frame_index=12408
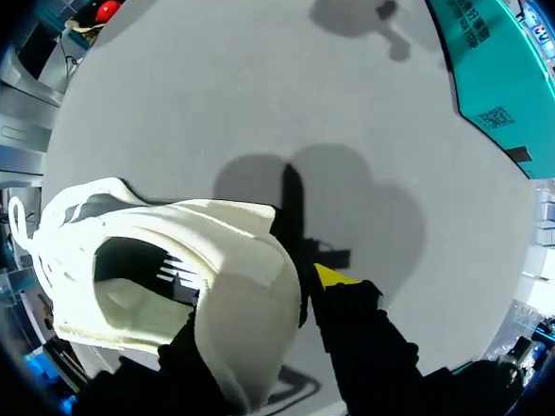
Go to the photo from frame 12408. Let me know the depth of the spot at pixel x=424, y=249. 0.154 metres.
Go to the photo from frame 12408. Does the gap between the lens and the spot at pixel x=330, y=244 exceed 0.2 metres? No.
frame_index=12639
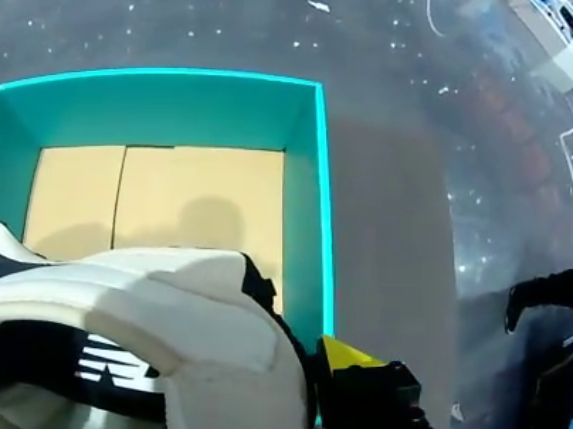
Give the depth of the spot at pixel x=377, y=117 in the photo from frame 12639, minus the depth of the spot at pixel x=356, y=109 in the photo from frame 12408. 0.318 metres.
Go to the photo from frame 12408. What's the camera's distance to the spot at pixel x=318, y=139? 0.151 metres.
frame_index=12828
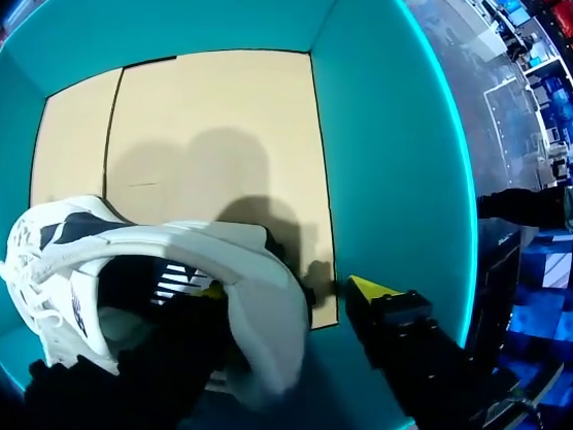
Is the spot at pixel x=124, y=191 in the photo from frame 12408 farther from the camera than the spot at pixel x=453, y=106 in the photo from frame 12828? Yes.
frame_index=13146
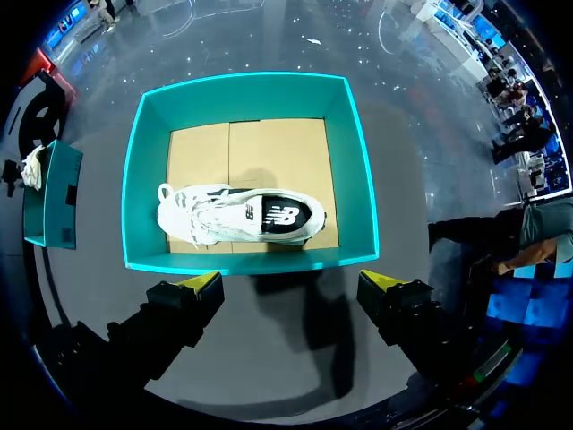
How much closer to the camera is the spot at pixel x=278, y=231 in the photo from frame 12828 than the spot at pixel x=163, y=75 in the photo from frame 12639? 0.059 metres.
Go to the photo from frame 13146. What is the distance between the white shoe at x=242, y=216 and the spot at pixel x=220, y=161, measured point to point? 0.167 metres.
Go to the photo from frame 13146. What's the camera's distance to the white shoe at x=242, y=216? 0.253 metres.
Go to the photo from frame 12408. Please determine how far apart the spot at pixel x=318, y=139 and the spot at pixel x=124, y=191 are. 0.190 metres.
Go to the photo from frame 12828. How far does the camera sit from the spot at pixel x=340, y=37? 0.127 metres.
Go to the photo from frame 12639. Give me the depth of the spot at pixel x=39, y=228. 0.292 metres.
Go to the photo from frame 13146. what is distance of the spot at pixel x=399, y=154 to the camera 0.425 metres.
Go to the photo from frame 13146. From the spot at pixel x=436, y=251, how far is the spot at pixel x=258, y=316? 1.650 metres.
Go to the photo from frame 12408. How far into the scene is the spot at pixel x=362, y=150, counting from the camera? 0.151 metres.
